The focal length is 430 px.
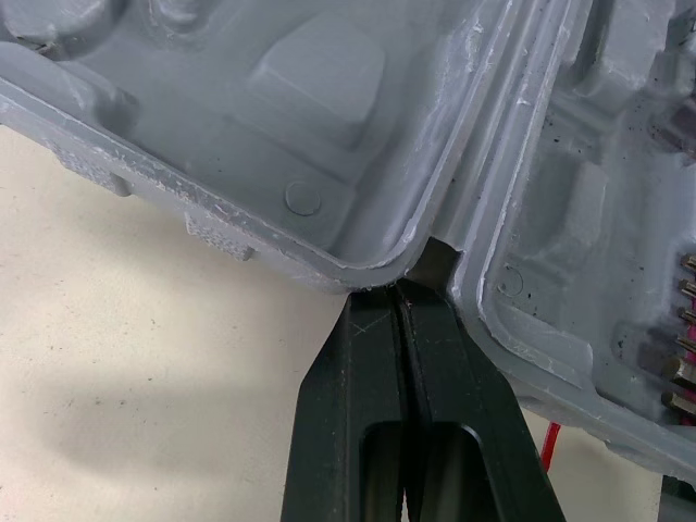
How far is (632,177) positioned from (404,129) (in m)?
0.073

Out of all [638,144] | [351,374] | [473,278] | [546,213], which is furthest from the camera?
[638,144]

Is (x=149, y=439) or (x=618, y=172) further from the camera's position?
(x=618, y=172)

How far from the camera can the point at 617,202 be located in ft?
0.397

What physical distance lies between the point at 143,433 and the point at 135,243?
0.124ft

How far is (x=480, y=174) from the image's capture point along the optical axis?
0.097 m

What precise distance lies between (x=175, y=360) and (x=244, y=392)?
0.60 inches

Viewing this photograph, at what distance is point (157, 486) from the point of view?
0.078m

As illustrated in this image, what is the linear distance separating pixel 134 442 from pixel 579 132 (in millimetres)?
137

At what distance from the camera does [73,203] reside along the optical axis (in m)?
0.087

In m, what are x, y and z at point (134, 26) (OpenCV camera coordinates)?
(-0.050, -0.055, 0.100)

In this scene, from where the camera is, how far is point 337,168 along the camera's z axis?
0.342ft

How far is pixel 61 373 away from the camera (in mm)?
81

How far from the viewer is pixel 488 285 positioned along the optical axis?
8.2 centimetres

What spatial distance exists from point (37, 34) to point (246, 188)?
48 mm

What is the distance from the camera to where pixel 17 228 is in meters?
0.085

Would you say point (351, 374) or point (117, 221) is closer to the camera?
point (351, 374)

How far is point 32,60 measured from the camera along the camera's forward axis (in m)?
0.072

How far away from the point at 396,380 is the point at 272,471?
0.038m

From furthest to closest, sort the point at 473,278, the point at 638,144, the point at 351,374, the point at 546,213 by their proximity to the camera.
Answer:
the point at 638,144, the point at 546,213, the point at 473,278, the point at 351,374

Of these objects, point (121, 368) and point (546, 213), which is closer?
point (121, 368)

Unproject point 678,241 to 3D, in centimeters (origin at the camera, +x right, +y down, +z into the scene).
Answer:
(9.5, -0.5, 12.0)

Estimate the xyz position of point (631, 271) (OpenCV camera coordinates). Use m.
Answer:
(0.077, 0.003, 0.115)
